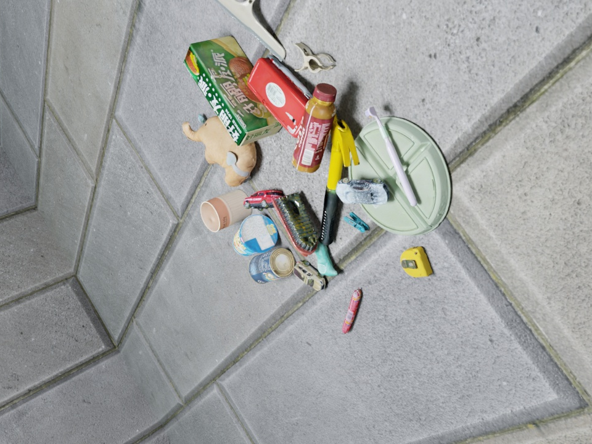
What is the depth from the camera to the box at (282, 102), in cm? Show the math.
Edge pixels: (253, 66), (301, 120)
Actual size parallel to the image plane ≈ 14.8 cm
Size in the image = √((301 - 253)² + (120 - 66)²) = 72 px
Focal length ≈ 570 px
Distance from the camera = focal length · actual size / size in the image = 570 · 14.8 / 72 = 117.2 cm
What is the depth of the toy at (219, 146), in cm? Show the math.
Edge pixels: (185, 122), (240, 184)
Actual size parallel to the image plane ≈ 20.2 cm
Size in the image = √((240 - 185)² + (184 - 122)²) = 83 px
Distance from the camera = focal length · actual size / size in the image = 570 · 20.2 / 83 = 138.7 cm
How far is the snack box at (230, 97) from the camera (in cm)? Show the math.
Edge pixels: (201, 41), (263, 138)
Actual size parallel to the image plane ≈ 24.9 cm
Size in the image = √((263 - 201)² + (138 - 41)²) = 115 px
Distance from the camera = focal length · actual size / size in the image = 570 · 24.9 / 115 = 123.4 cm
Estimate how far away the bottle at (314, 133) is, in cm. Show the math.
Edge pixels: (327, 83), (302, 171)
Actual size parallel to the image plane ≈ 17.2 cm
Size in the image = √((327 - 302)² + (171 - 83)²) = 91 px
Distance from the camera = focal length · actual size / size in the image = 570 · 17.2 / 91 = 107.7 cm
